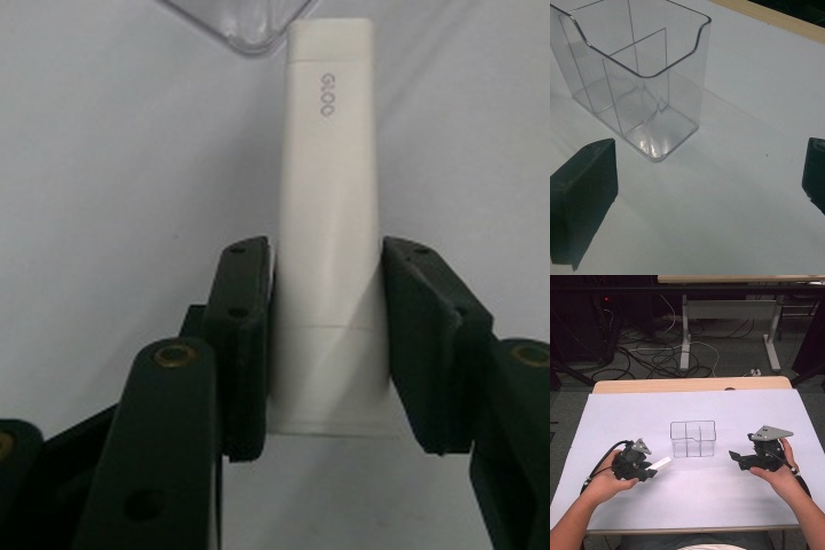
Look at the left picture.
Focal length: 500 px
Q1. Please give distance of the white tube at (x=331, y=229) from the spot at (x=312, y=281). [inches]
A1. Approximately 0.4 in.

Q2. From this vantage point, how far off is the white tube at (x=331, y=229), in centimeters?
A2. Approximately 8.5 cm.

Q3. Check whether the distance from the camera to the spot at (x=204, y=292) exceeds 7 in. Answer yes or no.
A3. No.

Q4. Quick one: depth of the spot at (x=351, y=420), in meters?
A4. Approximately 0.080 m.

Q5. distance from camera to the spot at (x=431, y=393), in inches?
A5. Approximately 2.8 in.

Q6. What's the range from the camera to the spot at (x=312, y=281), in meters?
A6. Approximately 0.083 m.

